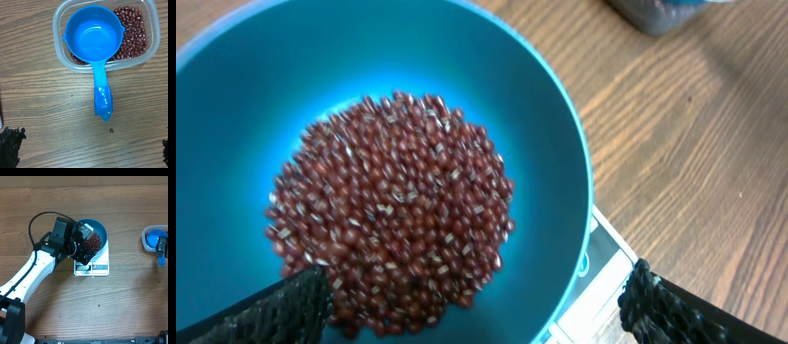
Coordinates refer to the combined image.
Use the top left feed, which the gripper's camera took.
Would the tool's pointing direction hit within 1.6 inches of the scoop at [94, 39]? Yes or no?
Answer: Yes.
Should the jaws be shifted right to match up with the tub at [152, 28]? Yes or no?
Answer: Yes.
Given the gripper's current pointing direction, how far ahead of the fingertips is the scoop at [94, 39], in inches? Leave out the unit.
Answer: 8.0
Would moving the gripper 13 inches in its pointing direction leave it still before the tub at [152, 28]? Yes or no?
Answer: No.
